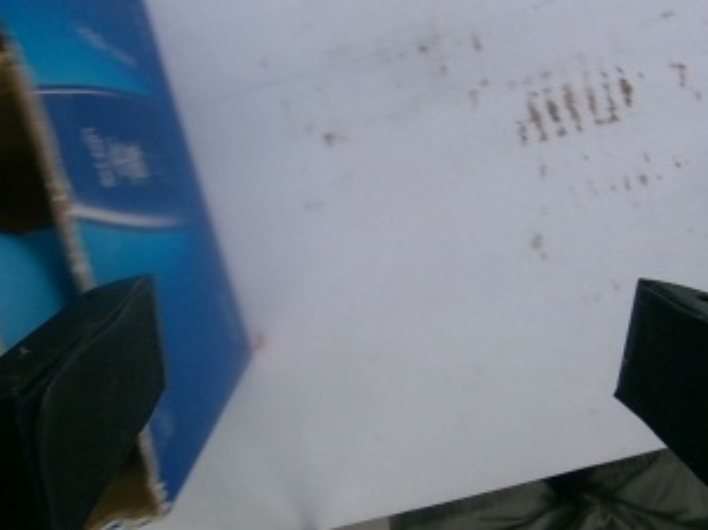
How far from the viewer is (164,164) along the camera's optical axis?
9.82 inches

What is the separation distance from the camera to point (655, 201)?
0.320m

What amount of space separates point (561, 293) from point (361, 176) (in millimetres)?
149

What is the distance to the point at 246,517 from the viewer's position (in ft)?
1.147

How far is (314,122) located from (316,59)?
0.036 metres

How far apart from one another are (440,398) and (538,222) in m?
0.130

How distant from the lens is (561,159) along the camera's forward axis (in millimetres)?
313

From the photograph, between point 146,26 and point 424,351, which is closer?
point 146,26

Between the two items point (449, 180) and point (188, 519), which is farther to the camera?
point (188, 519)

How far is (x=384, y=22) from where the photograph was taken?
11.62 inches

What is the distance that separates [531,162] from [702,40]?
120mm

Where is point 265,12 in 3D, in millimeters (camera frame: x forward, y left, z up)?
(292, 52, 147)

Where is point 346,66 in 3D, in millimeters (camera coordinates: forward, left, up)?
(299, 4, 117)

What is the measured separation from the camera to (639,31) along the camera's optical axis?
30.1cm

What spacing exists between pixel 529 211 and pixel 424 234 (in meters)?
0.067

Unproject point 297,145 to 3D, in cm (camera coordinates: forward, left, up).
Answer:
(30.6, 3.4, 7.2)

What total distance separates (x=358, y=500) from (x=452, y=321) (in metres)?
0.142

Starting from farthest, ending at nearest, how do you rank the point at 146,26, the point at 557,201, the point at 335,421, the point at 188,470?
the point at 335,421 → the point at 557,201 → the point at 146,26 → the point at 188,470

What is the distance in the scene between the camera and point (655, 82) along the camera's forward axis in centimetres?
30.6

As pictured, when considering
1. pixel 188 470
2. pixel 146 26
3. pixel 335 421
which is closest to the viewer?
pixel 188 470

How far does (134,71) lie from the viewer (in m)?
0.241

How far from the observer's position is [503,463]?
349 mm
